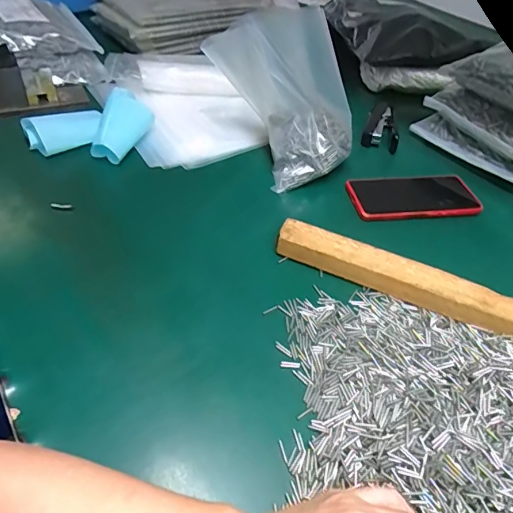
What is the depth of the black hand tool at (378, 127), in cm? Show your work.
Edge pixels: (389, 105), (390, 153)
True size parallel to the image plane ≈ 7.5 cm
Size in pixels = √((390 − 389)² + (153 − 105)²) = 48 px
Focal length ≈ 440 px
Distance from the camera = focal length × true size / size in pixels = 440 × 7.5 / 48 = 68.8 cm
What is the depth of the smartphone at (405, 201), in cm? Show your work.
Edge pixels: (351, 202), (476, 197)
True size parallel to the image plane ≈ 16.4 cm
Size in pixels = √((476 − 351)² + (202 − 197)²) = 125 px
Distance from the camera = focal length × true size / size in pixels = 440 × 16.4 / 125 = 57.7 cm
